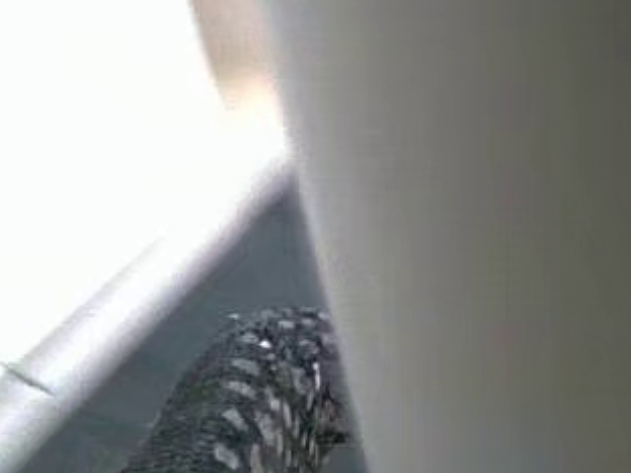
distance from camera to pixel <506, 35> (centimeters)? 4.1
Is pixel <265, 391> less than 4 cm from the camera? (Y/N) N
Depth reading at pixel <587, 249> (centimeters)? 4.4
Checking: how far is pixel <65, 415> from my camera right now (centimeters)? 39.9
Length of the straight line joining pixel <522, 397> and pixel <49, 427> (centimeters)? 37.6
